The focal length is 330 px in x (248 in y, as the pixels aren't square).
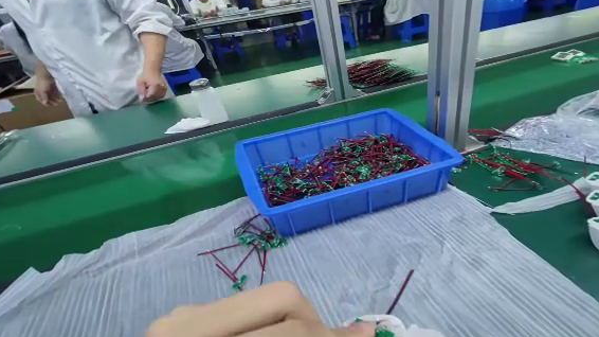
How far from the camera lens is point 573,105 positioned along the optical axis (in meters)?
0.428

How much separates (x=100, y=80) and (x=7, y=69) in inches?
138.21

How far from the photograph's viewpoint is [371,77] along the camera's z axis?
777mm

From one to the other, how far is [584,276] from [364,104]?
563mm

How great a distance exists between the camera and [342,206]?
0.383m

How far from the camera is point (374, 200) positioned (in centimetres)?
39.0

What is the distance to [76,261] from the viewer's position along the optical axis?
1.295 feet

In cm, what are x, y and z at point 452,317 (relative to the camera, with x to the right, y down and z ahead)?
(12.5, 15.8, 29.2)

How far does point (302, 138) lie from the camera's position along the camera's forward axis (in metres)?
0.487

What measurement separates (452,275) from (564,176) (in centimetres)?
23.3

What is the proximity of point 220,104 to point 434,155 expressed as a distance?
491 mm

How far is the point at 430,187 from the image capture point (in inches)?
15.92

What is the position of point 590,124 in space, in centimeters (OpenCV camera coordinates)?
(37.7, -7.6, 41.2)

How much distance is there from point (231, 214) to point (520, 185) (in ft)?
1.175

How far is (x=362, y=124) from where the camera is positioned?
494mm

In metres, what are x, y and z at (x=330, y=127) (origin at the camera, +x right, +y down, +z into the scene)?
(0.047, -0.083, 0.486)

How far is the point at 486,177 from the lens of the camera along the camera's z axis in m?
0.427
